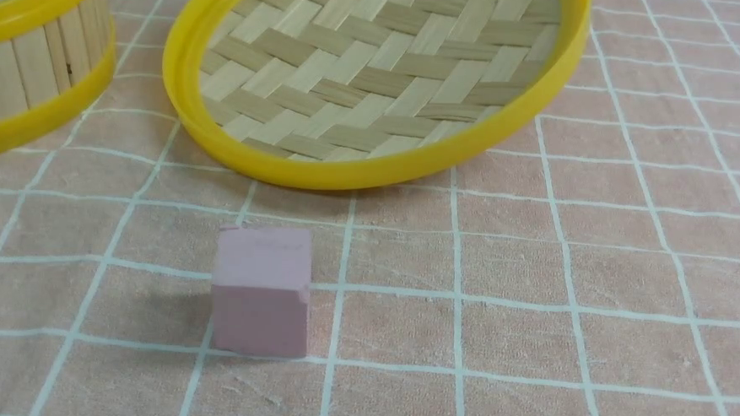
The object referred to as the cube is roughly five centimetres long.
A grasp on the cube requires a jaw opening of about three centimetres.
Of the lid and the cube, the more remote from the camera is the lid.
